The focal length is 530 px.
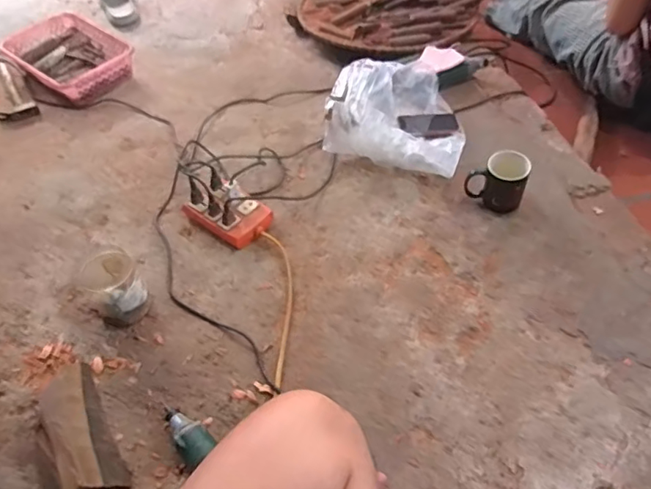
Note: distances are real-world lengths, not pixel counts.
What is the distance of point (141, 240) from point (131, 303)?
197mm

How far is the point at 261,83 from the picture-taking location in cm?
143.0

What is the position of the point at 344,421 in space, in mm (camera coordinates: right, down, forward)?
(22, 205, 593)

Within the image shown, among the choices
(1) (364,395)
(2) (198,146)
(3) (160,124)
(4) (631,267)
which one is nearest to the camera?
(1) (364,395)

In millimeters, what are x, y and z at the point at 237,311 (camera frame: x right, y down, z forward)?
(-157, 125, 952)

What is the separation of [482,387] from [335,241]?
1.311 ft

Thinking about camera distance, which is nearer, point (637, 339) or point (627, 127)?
point (637, 339)

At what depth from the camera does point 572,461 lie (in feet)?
2.445

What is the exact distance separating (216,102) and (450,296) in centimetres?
79.9

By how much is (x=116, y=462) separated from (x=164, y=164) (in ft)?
2.231

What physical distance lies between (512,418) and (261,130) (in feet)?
2.826

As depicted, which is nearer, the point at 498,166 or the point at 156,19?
the point at 498,166

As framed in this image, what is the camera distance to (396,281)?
98.0 cm

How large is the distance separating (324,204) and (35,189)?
618 millimetres

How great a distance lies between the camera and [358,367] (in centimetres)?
86.6

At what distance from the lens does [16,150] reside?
1.251 m

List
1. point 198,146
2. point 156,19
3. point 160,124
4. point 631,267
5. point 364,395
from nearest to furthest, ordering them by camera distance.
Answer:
point 364,395 → point 631,267 → point 198,146 → point 160,124 → point 156,19

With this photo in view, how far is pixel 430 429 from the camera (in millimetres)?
794

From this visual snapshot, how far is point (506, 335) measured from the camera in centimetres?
88.7

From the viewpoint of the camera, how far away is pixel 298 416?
22.33 inches

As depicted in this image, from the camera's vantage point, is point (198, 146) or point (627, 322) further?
point (198, 146)

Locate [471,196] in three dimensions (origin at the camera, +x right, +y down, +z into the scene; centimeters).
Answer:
(29.7, -9.4, 107.3)

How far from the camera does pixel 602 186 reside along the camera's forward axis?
1.065 metres
